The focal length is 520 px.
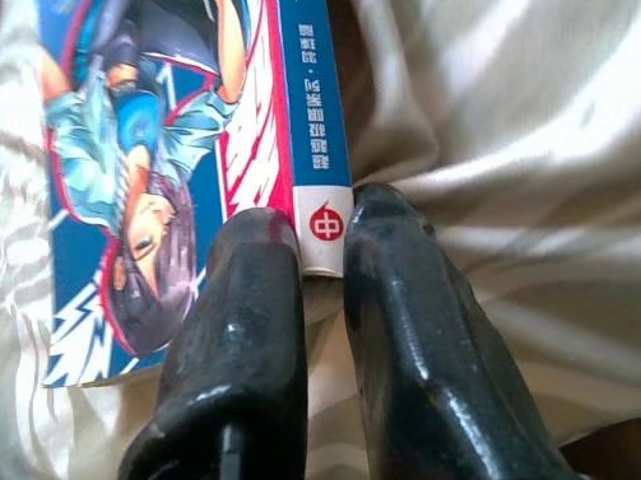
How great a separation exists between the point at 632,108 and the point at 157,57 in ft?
0.497

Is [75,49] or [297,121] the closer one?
[297,121]

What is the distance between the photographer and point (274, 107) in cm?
11.0

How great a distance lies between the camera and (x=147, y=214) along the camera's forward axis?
17.4 cm

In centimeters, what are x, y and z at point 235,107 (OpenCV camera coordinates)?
(-2.5, -3.7, 14.3)

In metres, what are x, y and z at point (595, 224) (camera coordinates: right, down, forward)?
(0.045, -0.003, 0.084)

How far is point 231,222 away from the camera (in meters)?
0.088

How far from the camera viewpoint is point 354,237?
9.0cm

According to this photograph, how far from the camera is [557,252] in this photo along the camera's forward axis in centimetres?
8.8

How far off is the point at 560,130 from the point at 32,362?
22.4 cm

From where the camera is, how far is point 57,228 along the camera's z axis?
0.682ft

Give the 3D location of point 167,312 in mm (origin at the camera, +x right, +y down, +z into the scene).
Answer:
(-49, 23, 158)

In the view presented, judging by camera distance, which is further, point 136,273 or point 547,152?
point 136,273

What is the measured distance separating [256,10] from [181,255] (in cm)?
7.5

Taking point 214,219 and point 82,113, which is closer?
point 214,219

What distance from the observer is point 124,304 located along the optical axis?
0.575 feet

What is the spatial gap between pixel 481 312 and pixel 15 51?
1.065 feet

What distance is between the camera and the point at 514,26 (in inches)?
3.69

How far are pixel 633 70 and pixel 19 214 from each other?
271 mm

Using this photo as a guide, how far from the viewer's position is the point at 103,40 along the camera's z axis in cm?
19.7

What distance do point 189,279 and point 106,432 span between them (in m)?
0.074

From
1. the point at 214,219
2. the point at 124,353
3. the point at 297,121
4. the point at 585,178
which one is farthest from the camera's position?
the point at 124,353

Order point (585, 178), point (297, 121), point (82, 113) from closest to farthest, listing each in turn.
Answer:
point (585, 178)
point (297, 121)
point (82, 113)
